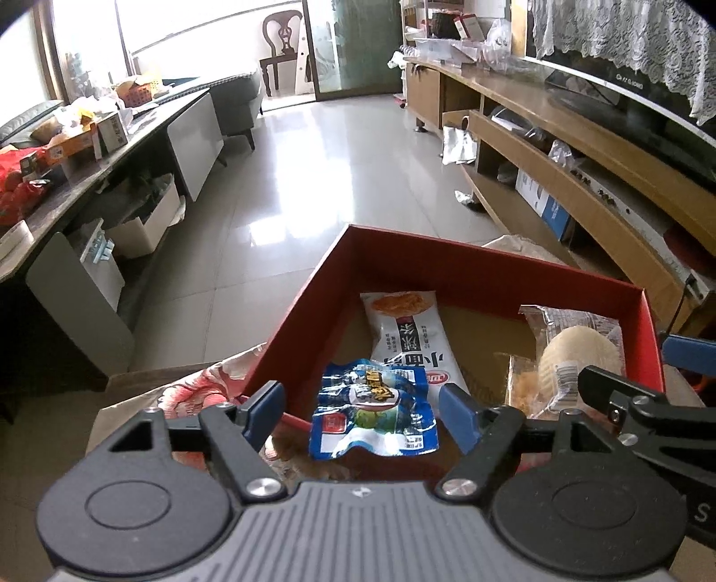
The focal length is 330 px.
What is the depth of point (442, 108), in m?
0.986
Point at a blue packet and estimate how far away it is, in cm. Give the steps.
Position in the image: (374, 407)
Endpoints: (315, 410), (429, 405)
Size in pixels = sqrt((429 - 315)^2 + (410 - 405)^2) = 114 px
Actual size: about 6.4 cm
Distance from the camera = focal length * actual size / size in pixels = 330 * 6.4 / 114 = 18.5 cm
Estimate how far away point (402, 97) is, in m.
1.870
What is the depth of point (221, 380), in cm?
26.4
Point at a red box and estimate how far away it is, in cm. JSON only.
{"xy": [481, 288], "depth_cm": 27.0}
